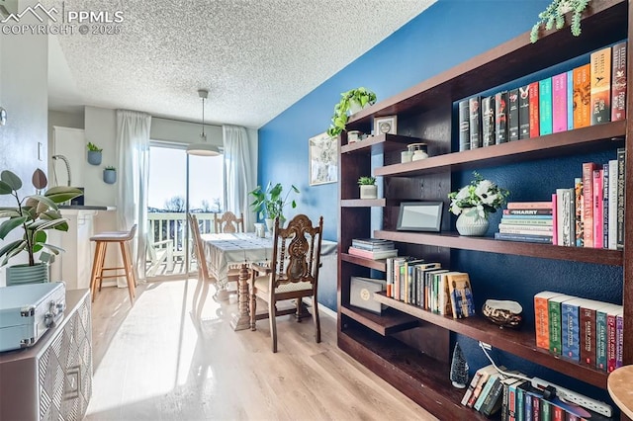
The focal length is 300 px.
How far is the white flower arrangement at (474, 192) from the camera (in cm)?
150.1
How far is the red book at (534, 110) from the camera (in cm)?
128.4
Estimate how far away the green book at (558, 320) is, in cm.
118.9
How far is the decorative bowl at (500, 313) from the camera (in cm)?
142.9
